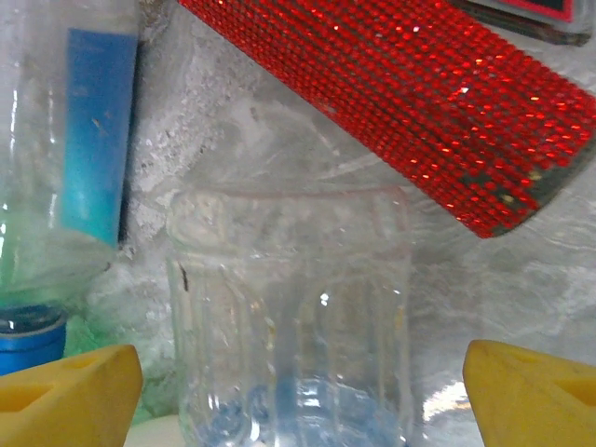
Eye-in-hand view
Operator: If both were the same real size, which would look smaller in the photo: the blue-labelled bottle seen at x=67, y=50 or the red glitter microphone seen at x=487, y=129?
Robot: The blue-labelled bottle.
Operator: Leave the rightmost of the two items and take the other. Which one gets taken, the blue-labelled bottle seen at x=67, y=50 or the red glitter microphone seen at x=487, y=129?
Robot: The blue-labelled bottle.
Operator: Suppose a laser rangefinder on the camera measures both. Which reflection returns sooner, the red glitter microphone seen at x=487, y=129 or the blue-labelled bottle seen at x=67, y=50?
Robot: The red glitter microphone.
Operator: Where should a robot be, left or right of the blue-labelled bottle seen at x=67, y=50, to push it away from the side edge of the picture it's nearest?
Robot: Left.
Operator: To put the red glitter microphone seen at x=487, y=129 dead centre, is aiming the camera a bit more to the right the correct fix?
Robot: Yes.
